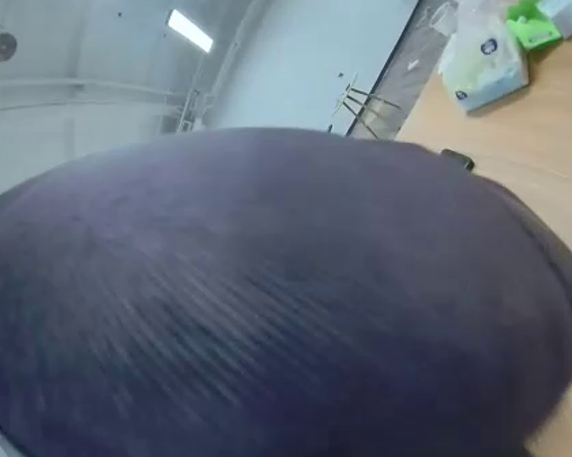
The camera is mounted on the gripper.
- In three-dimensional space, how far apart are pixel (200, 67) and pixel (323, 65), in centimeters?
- 224.5 cm
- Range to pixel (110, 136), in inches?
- 89.8 in
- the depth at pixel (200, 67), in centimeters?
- 314.5 cm
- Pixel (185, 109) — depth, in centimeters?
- 331.5 cm
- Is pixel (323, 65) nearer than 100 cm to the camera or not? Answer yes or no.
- no
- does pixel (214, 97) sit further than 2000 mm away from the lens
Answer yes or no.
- yes
